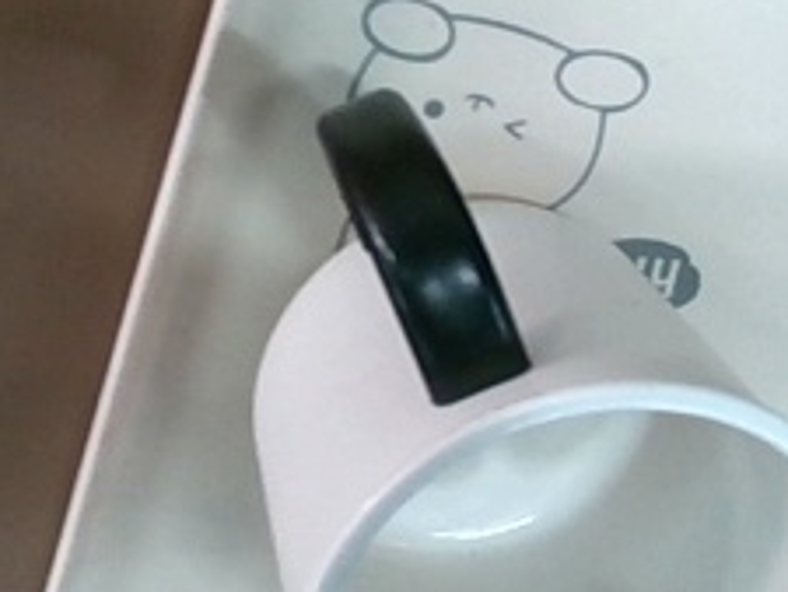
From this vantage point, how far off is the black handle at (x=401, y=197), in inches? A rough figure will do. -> It's about 8 in away.
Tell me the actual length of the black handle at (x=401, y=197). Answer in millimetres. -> close to 50 mm
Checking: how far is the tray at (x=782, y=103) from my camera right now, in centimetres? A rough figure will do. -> The camera is 28 cm from the tray at (x=782, y=103).
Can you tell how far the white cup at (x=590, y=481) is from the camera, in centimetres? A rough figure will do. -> I'd estimate 30 cm.
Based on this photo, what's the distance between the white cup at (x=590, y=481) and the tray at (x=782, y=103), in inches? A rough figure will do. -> Straight line: 4 in.
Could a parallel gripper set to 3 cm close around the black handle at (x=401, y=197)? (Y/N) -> Y
